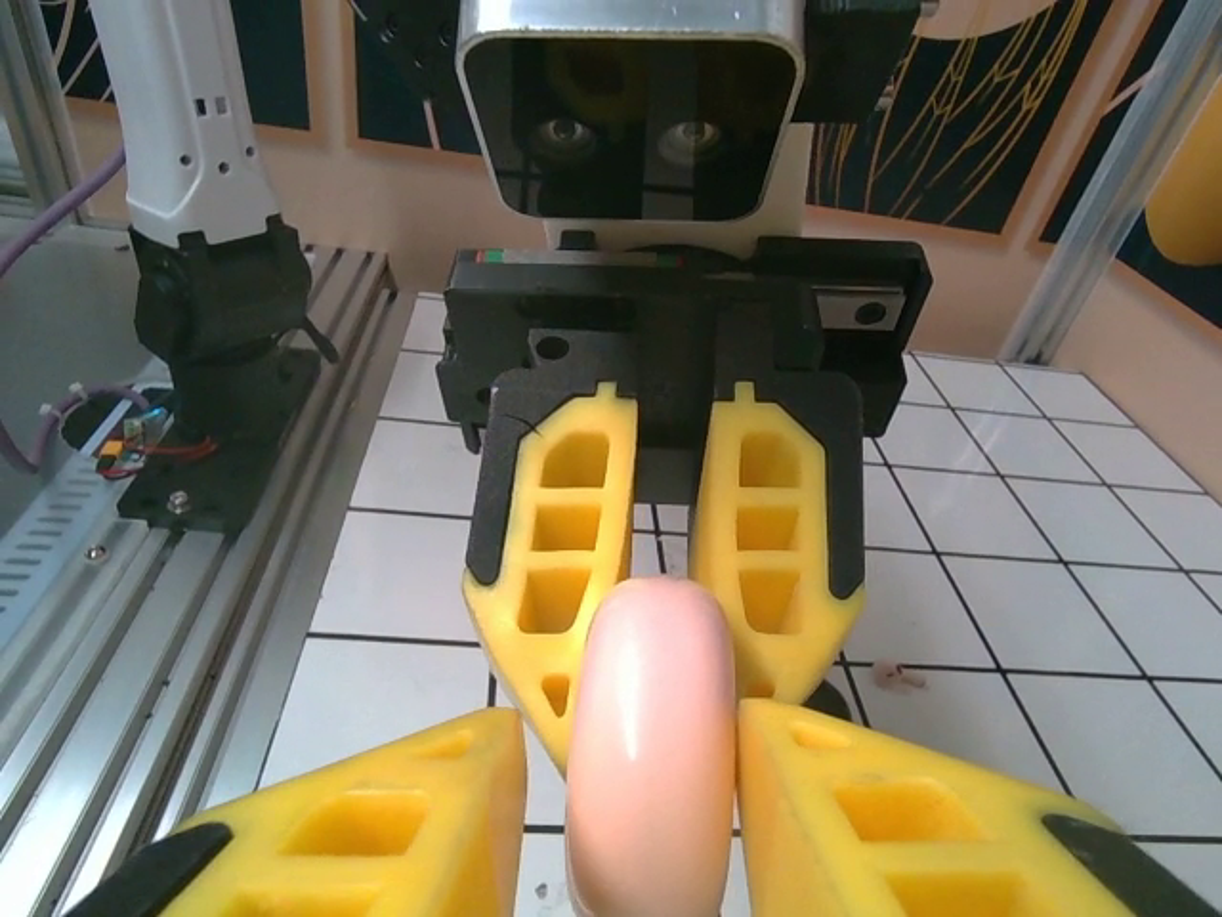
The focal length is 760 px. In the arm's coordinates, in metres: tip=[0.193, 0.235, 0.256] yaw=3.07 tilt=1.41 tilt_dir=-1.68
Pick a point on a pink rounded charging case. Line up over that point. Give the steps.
Pink rounded charging case: at (652, 744)
Going straight down, the gripper lands at: (627, 744)
Offset right in the image ≈ 0.000 m
Offset up in the image ≈ -0.006 m
Image right, in the arm's axes = (cos(yaw), sin(yaw)) = (cos(3.07), sin(3.07)) = (-0.997, 0.072)
Image up, in the arm's axes = (-sin(yaw), cos(yaw)) = (-0.072, -0.997)
Move = offset right * image right + offset up * image up = 0.000 * (-0.997, 0.072) + (-0.006) * (-0.072, -0.997) = (0.000, 0.006) m
Target = tip + move = (0.193, 0.235) + (0.000, 0.006) = (0.193, 0.241) m
Length of the move = sqrt(0.000^2 + 0.006^2) = 0.006 m
Already lined up (within 0.02 m)? 0.006 < 0.02, so yes
